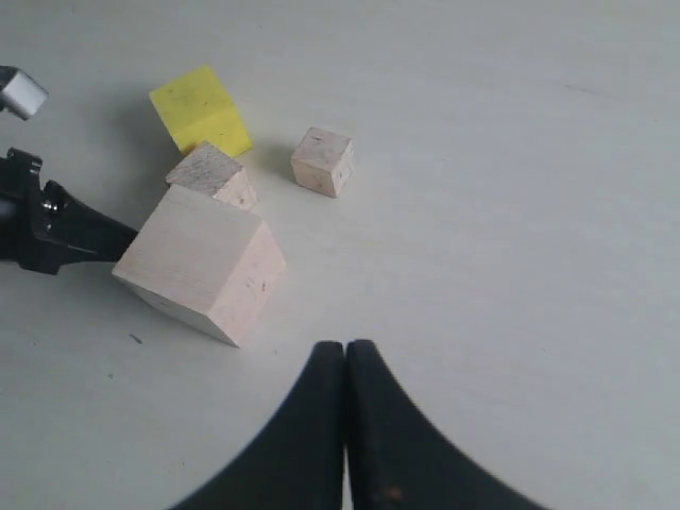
Of the point at (601, 60) and the point at (400, 284), the one nearer the lens is the point at (400, 284).
The distance separating the point at (214, 403) and the point at (400, 284) is roughly 16.8 cm.
Of the point at (667, 139) and the point at (214, 403), the one farther from the camera is the point at (667, 139).
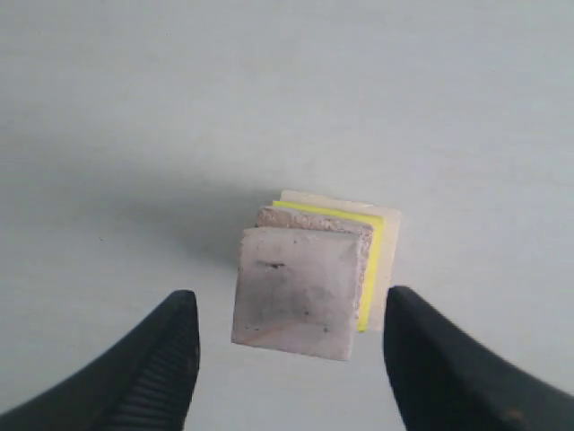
Of the point at (540, 259) and the point at (225, 285), the one nearer the lens is the point at (540, 259).
The distance separating the point at (225, 285) and the point at (566, 97) is roughly 31.0 cm.
Of the point at (96, 24) and the point at (566, 97), the one farther from the camera is the point at (96, 24).
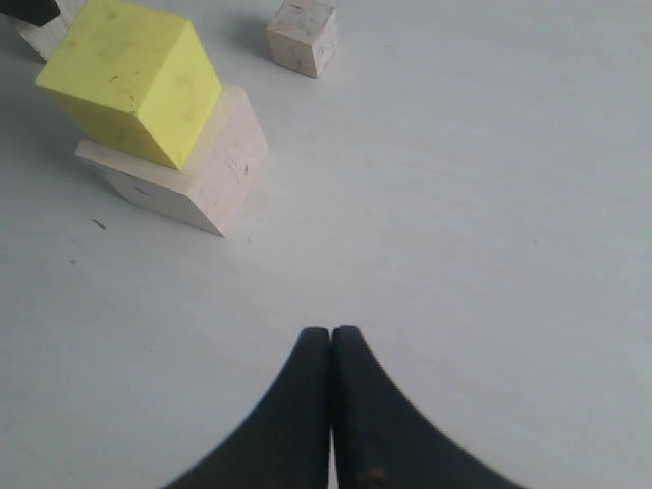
The distance separating the point at (584, 102) and the point at (272, 24) is roughly 24.0 cm.
Of the point at (537, 278) and the point at (48, 178), the one farther from the camera is the point at (48, 178).
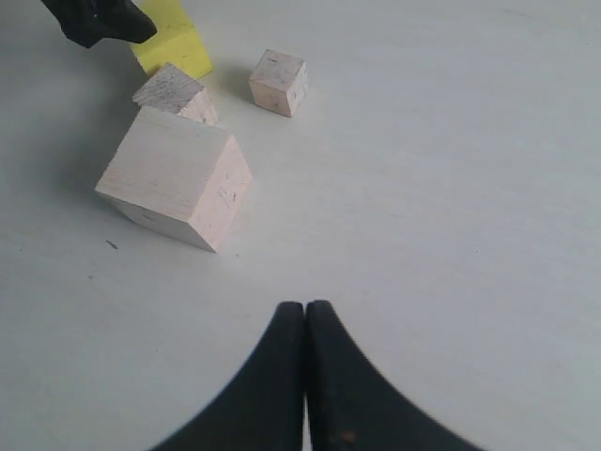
The distance separating the point at (427, 131) and the point at (500, 345) is roughly 19.3 cm.
Of the point at (427, 131) and the point at (500, 345), the one farther from the camera is the point at (427, 131).
